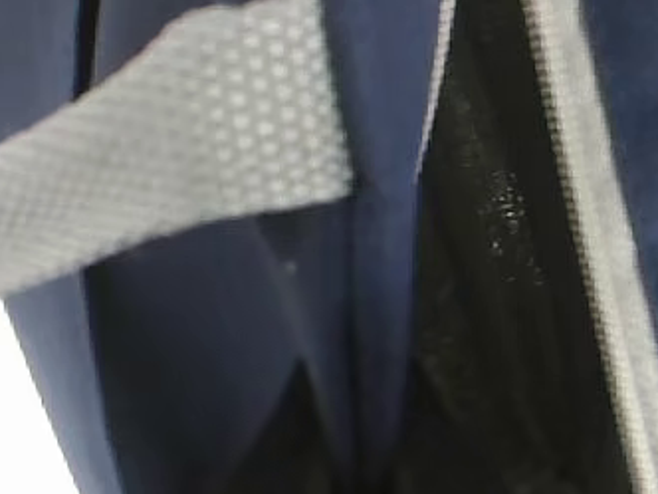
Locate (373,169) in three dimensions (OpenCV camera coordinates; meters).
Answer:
(0.004, -0.007, 0.091)

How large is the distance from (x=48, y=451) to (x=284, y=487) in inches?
9.09

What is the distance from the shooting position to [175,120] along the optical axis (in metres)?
0.094

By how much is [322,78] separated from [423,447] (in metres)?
0.037

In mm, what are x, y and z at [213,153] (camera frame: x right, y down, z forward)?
(-11, -9, 93)

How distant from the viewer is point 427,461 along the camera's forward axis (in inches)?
3.63

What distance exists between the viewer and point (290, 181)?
0.302 ft

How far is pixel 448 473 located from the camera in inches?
3.55

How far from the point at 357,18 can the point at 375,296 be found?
26mm

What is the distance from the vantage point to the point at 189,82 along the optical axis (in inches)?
3.63

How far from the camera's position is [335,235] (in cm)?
9.3

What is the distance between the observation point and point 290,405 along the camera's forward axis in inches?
4.08

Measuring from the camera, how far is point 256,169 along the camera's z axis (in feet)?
0.303

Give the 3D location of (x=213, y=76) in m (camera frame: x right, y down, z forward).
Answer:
(-0.011, -0.016, 0.091)

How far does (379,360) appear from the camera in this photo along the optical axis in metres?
0.095

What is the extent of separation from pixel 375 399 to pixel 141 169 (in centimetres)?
3.2
